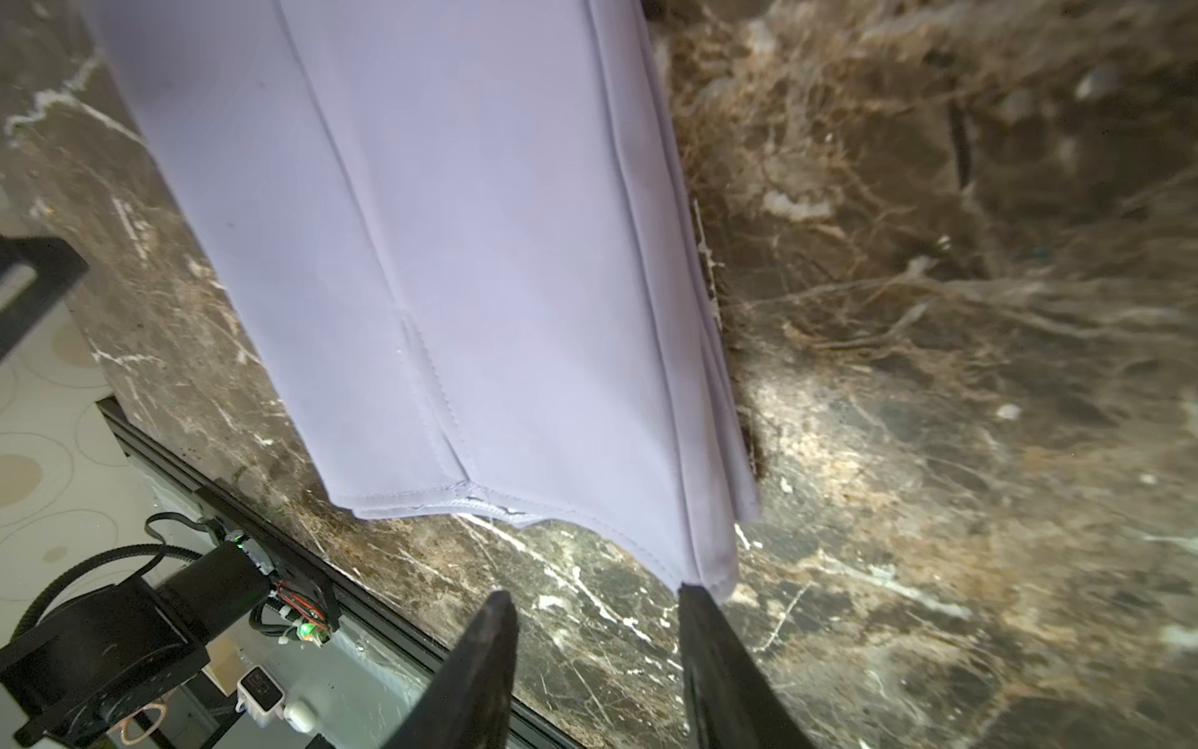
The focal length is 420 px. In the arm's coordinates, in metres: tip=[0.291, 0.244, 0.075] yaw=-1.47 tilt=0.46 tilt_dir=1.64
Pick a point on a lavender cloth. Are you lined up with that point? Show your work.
Lavender cloth: pixel (418, 162)
Where the gripper would land: (654, 503)
Gap right in the image ≈ -0.086 m
Gap up in the image ≈ 0.085 m
Image right, in the arm's axes = (cos(yaw), sin(yaw)) = (cos(-1.47), sin(-1.47)) = (0.101, -0.995)
Image up, in the arm's axes = (-sin(yaw), cos(yaw)) = (0.995, 0.101)
Move = gap right × image right + gap up × image up = -0.086 × (0.101, -0.995) + 0.085 × (0.995, 0.101) = (0.076, 0.094) m
Goal = tip + move = (0.291, 0.244) + (0.076, 0.094) = (0.367, 0.338) m
Length of the move = √(0.076² + 0.094²) = 0.121 m
Lined up (within 0.02 m)? 0.121 ≥ 0.02, so no
